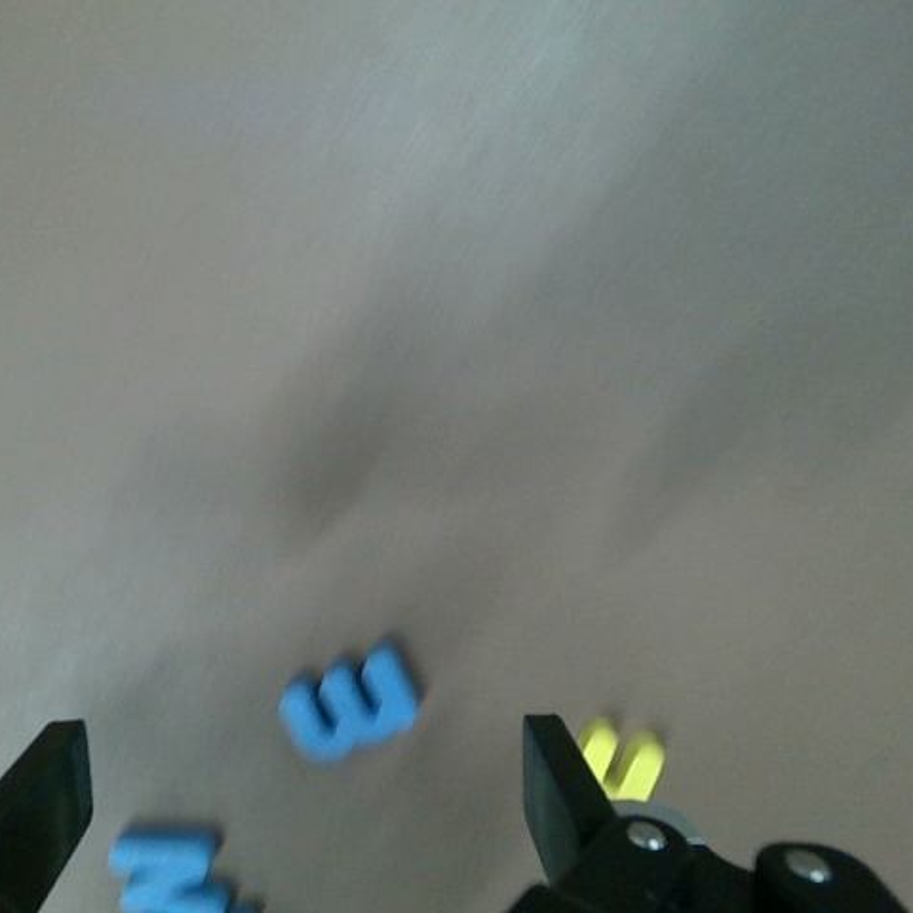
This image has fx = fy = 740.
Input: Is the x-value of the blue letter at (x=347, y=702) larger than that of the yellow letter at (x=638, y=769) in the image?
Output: no
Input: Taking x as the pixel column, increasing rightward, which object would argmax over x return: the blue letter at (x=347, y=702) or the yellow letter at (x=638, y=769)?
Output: the yellow letter
